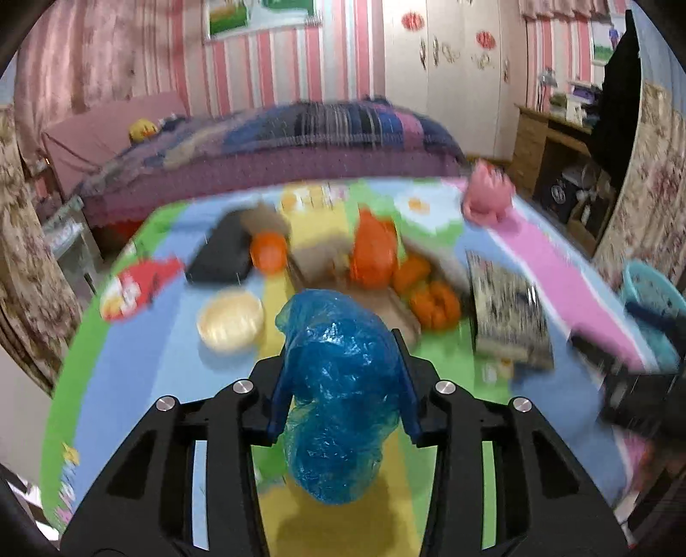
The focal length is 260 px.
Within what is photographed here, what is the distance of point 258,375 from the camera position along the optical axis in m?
0.086

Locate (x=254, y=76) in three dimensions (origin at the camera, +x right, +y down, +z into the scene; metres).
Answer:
(-0.972, -2.141, 2.193)

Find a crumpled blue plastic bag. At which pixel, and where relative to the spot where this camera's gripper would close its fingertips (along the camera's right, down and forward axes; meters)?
(339, 394), offset (-0.001, 0.006, -0.048)

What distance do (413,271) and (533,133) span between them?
216.8 centimetres

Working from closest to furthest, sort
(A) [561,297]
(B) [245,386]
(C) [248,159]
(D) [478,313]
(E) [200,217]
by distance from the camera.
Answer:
(B) [245,386] < (D) [478,313] < (A) [561,297] < (E) [200,217] < (C) [248,159]

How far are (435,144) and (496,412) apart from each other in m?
1.118

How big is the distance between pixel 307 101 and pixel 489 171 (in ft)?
9.078

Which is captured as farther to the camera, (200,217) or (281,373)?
(200,217)

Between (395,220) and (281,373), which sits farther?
(395,220)

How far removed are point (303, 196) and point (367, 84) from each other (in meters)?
2.775

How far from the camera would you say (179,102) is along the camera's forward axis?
2121 mm

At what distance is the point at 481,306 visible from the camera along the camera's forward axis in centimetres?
18.5

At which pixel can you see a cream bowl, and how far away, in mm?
[230,319], 212 mm

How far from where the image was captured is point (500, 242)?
308 mm

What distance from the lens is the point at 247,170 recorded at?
1008 millimetres

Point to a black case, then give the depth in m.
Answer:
[223,257], 0.274 m

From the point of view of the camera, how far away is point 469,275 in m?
0.221

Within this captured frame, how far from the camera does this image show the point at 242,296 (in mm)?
225

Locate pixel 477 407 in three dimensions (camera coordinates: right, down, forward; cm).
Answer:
(4.0, 4.0, 6.4)

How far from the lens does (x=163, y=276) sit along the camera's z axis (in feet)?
0.899
